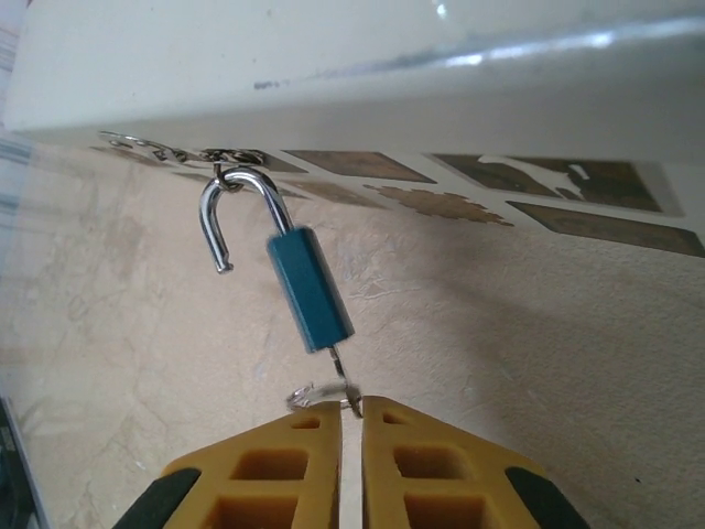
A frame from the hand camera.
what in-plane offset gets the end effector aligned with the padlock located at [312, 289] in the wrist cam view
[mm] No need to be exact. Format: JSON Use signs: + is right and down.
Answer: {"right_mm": -8, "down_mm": -30}
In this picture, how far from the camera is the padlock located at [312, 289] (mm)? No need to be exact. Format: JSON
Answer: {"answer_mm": 84}
